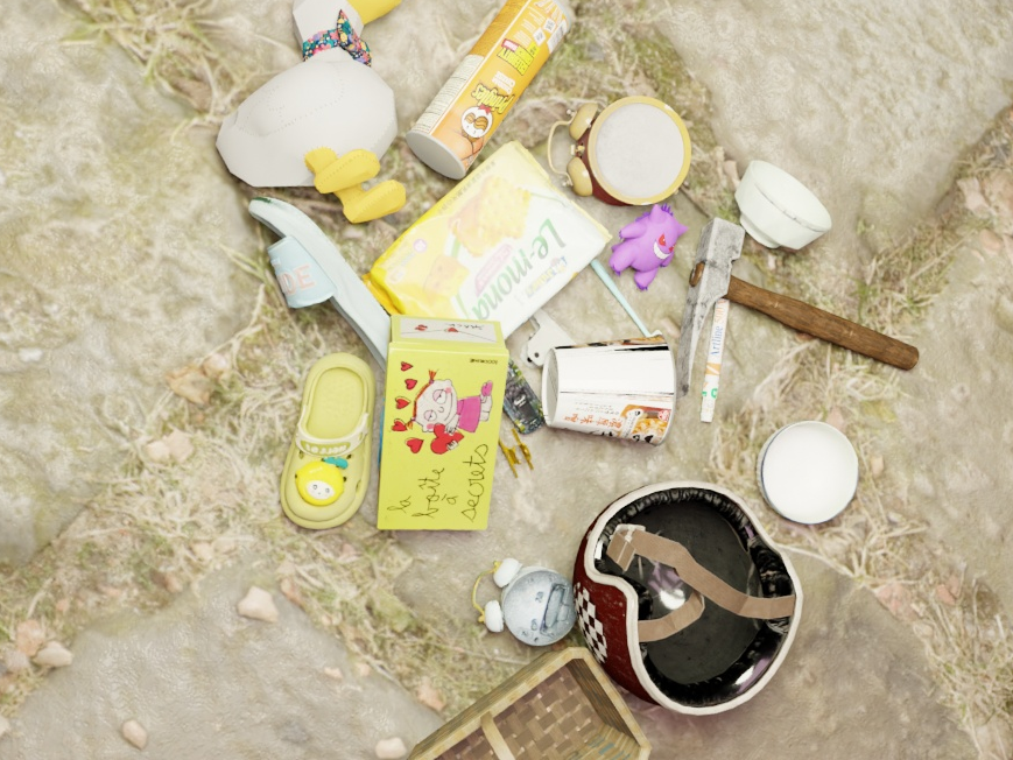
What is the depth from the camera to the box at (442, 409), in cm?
110.5
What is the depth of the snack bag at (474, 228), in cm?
116.4
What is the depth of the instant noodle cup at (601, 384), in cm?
116.2
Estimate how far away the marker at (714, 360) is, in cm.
124.4
